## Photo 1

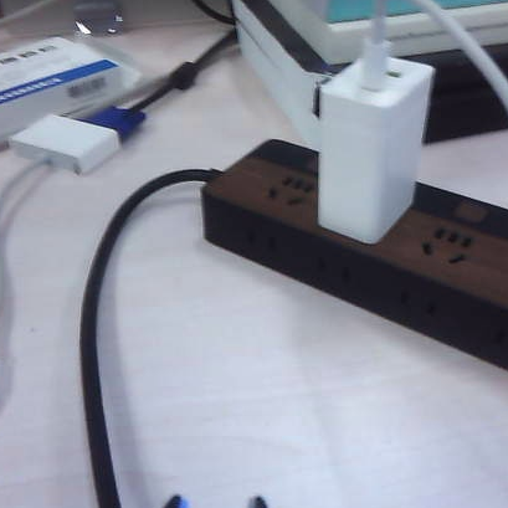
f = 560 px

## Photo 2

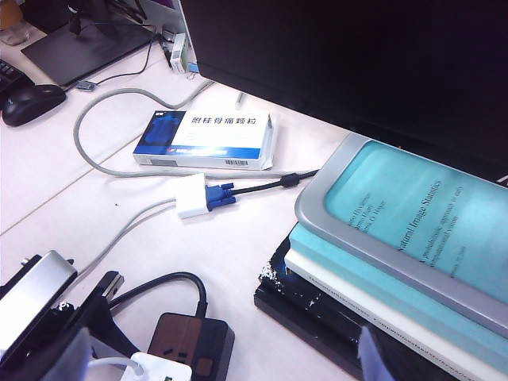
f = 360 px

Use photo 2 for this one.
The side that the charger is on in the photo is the left.
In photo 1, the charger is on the right.
